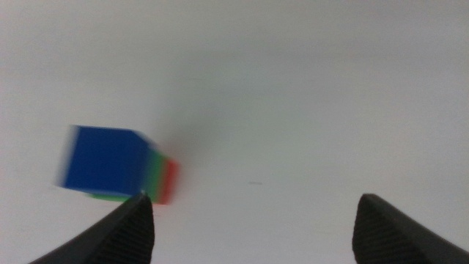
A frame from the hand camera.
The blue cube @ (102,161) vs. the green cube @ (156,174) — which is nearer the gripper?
blue cube
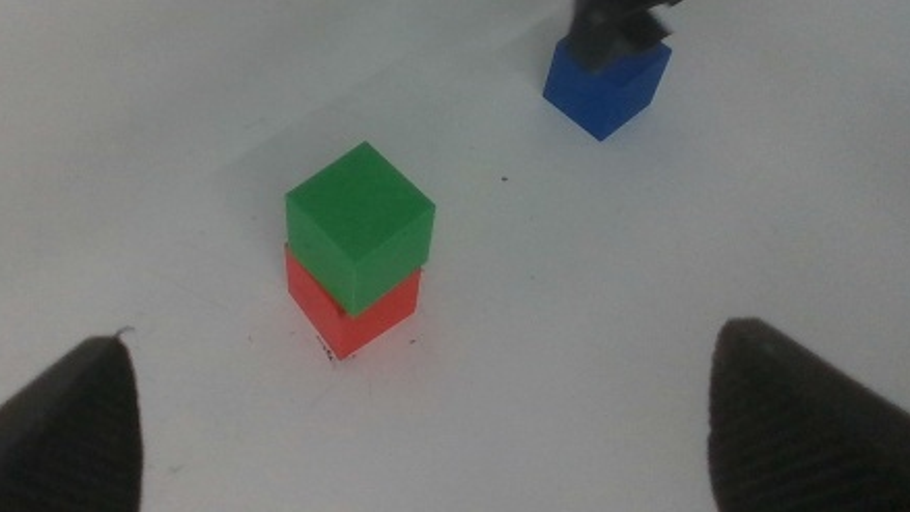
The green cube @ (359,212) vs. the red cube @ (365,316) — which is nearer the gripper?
green cube
